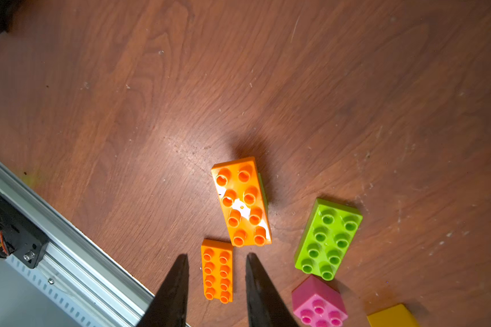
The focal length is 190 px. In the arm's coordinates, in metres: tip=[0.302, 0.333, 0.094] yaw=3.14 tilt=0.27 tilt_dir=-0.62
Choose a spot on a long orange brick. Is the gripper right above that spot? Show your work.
Long orange brick: at (241, 201)
Going straight down, the gripper lands at: (235, 208)
Error right in the image ≈ 0.004 m
Error up in the image ≈ 0.005 m
Image right, in the arm's axes = (cos(yaw), sin(yaw)) = (cos(3.14), sin(3.14)) = (-1.000, 0.002)
Image up, in the arm's axes = (-sin(yaw), cos(yaw)) = (-0.002, -1.000)
Move = error right * image right + error up * image up = 0.004 * (-1.000, 0.002) + 0.005 * (-0.002, -1.000) = (-0.004, -0.005) m
New position = tip + move = (0.302, 0.333) + (-0.004, -0.005) = (0.298, 0.328) m
Distance to move = sqrt((-0.004)^2 + (-0.005)^2) = 0.006 m
Lined up (within 0.02 m)? 0.006 < 0.02, so yes
